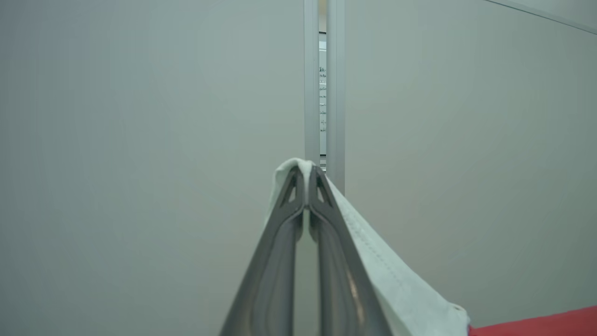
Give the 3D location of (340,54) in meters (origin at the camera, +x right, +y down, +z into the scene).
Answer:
(0.083, -0.212, 0.451)

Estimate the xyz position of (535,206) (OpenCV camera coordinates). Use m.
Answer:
(0.627, 0.124, 0.569)

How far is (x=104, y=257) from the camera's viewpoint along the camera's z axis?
1.211 ft

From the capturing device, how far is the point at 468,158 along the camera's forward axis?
0.523 meters

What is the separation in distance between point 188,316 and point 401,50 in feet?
2.221

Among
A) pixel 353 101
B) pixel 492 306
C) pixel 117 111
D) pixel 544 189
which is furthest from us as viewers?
pixel 544 189

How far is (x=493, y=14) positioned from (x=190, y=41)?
709mm

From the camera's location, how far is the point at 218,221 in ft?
1.341

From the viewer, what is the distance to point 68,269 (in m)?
0.357

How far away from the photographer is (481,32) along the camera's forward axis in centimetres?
52.9

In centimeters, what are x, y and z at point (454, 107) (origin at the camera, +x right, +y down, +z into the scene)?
(36.1, -12.3, 51.5)

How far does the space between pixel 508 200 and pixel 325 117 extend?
520 millimetres

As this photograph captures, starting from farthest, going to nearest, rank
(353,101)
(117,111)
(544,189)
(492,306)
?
(544,189) → (492,306) → (353,101) → (117,111)

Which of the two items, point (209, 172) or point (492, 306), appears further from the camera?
point (492, 306)

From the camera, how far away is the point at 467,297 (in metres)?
0.519

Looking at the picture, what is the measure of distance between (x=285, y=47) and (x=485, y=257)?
2.191 feet

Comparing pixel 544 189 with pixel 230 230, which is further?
pixel 544 189

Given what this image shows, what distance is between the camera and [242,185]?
16.41 inches

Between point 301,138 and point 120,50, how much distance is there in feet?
1.127

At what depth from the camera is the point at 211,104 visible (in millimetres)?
401

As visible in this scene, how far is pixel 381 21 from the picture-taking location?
0.474m

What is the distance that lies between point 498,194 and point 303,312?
1.769ft

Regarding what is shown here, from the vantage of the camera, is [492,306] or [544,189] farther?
[544,189]
